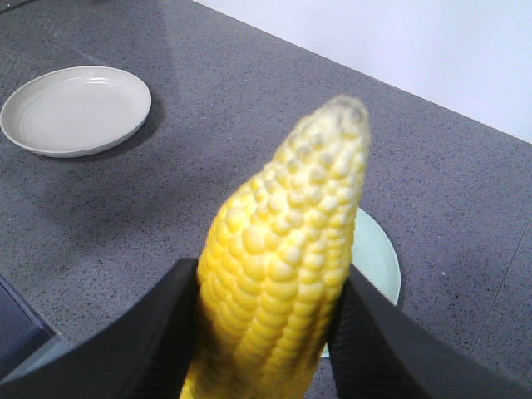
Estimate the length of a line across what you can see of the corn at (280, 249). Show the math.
Actual size ~ 3.6 cm
Endpoints: (208, 238), (350, 261)
Size in pixels = sqrt((350 - 208)**2 + (261 - 238)**2) = 144 px
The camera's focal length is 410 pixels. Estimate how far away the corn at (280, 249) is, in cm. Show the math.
Depth = focal length * actual size / size in pixels = 410 * 3.6 / 144 = 10.2 cm
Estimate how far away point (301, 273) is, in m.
0.094
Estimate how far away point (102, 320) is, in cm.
39.5
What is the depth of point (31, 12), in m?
0.802
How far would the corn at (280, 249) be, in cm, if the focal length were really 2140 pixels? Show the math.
Depth = focal length * actual size / size in pixels = 2140 * 3.6 / 144 = 53.5 cm
